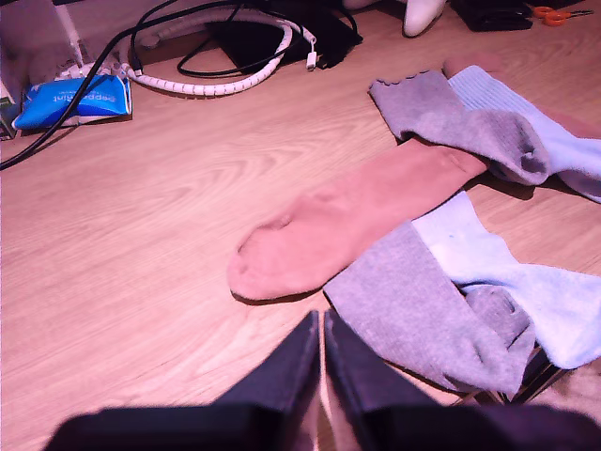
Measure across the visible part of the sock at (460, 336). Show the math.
Physical size ≈ 13.8 cm
Edge pixels: (355, 261), (521, 379)
Size in the image = √((521 − 355)² + (379 − 261)²) = 204 px
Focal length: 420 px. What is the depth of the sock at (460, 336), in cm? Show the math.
Depth = focal length × physical size / size in the image = 420 × 13.8 / 204 = 28.4 cm
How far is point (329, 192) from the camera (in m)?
0.396
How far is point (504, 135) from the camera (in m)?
0.379
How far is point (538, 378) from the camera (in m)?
0.276
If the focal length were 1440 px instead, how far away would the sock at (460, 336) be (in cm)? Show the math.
Depth = focal length × physical size / size in the image = 1440 × 13.8 / 204 = 97.4 cm
